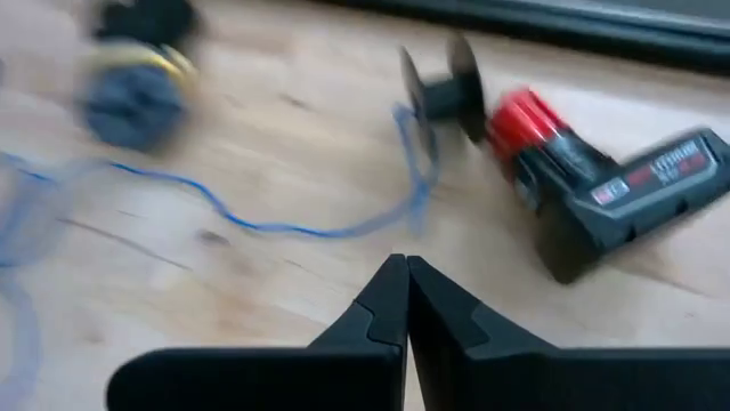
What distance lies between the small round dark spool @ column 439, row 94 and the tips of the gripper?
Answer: Roughly 137 mm
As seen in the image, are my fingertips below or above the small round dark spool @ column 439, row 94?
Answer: Below
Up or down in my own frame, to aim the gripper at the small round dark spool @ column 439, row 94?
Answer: Up
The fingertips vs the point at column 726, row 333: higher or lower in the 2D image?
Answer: Higher
